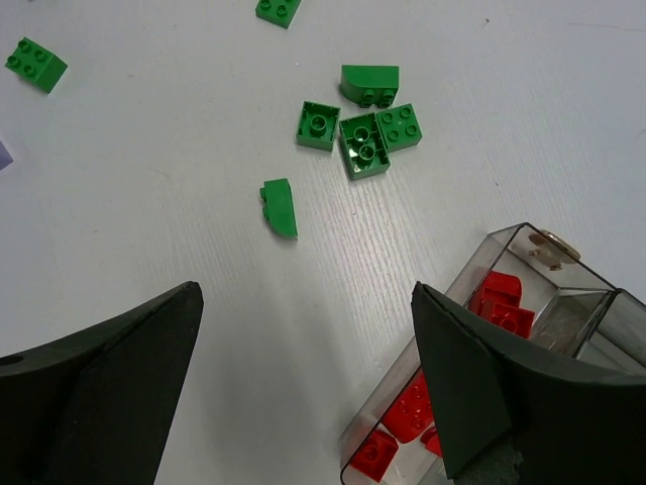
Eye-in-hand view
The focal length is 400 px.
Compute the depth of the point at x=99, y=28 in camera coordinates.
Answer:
Approximately 361 millimetres.
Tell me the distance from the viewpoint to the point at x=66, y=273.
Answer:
Approximately 342 millimetres.
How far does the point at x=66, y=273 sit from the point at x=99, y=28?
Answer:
Approximately 226 millimetres.
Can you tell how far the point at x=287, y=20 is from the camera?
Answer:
Approximately 352 millimetres.
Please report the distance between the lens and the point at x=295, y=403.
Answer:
Approximately 333 millimetres.
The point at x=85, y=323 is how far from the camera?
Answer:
Approximately 338 millimetres.
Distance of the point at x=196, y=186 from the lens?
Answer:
Approximately 348 millimetres.
